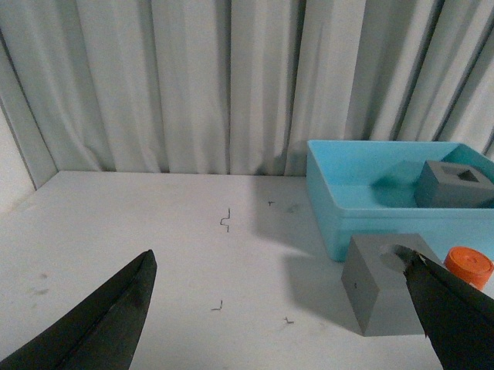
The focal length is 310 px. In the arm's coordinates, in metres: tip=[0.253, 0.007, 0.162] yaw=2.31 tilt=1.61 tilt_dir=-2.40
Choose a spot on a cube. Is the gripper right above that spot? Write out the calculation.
Cube: at (376, 289)
Where the gripper would land: below the picture
Gap right in the picture ≈ 0.134 m
Gap up in the picture ≈ 0.156 m
Picture right, in the arm's axes = (cos(yaw), sin(yaw)) = (cos(2.31), sin(2.31)) = (-0.674, 0.739)
Picture up, in the arm's axes = (-sin(yaw), cos(yaw)) = (-0.739, -0.674)
Move = gap right · picture right + gap up · picture up = 0.134 · (-0.674, 0.739) + 0.156 · (-0.739, -0.674) = (-0.206, -0.006) m
Goal = tip + move = (0.253, 0.007) + (-0.206, -0.006) = (0.047, 0.001) m
Length of the move = √((-0.206)² + (-0.006)²) = 0.206 m
Lined up (within 0.02 m)? 0.206 ≥ 0.02, so no
